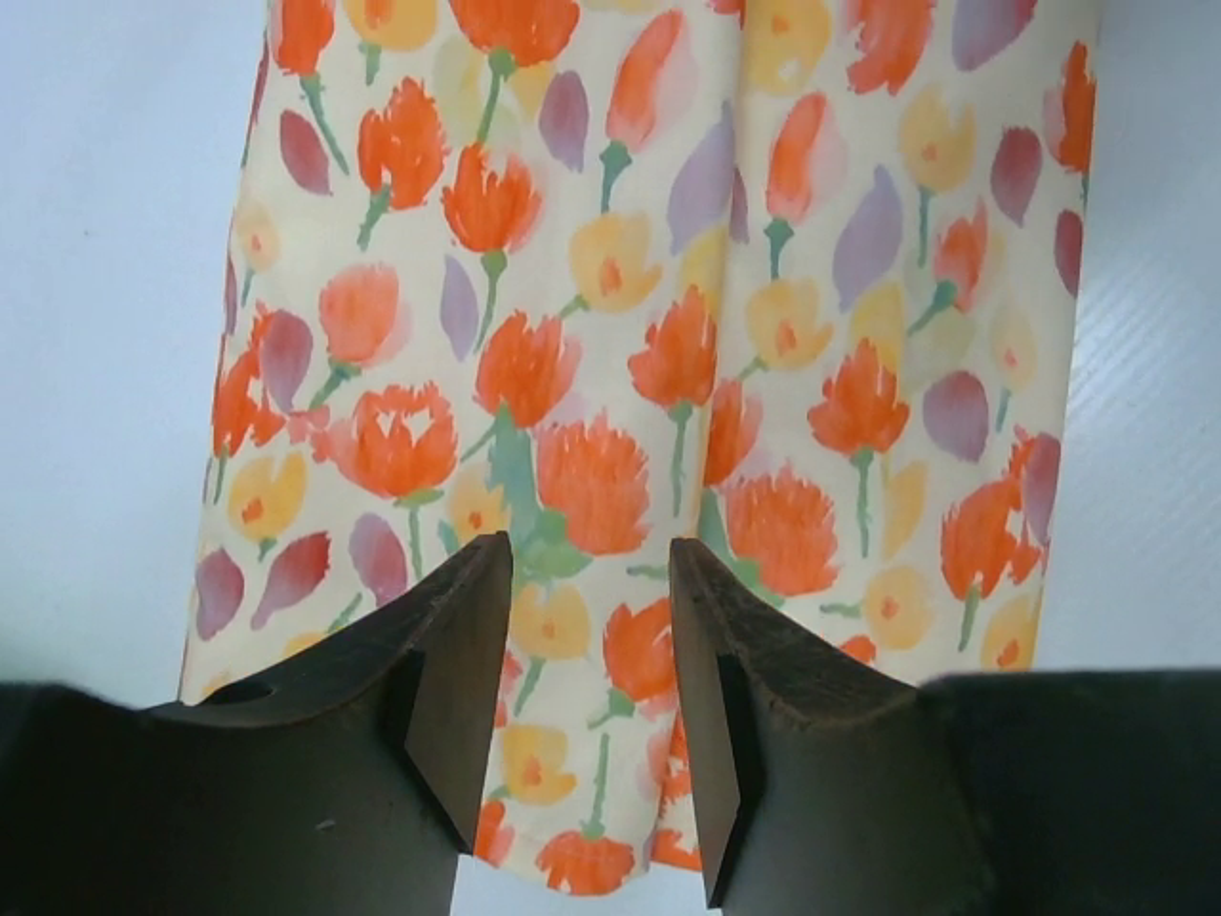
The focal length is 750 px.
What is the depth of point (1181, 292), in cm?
22.3
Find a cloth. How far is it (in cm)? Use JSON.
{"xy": [600, 277], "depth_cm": 22.5}
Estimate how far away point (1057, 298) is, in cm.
22.2
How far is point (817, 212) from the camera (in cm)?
22.9
